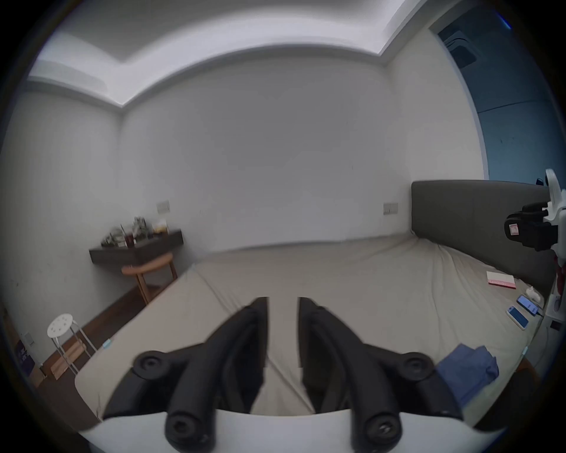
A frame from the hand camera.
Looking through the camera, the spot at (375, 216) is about 4.6 feet away.
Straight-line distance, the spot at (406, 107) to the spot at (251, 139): 5.1 feet.
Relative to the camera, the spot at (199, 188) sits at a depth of 4.5 feet.
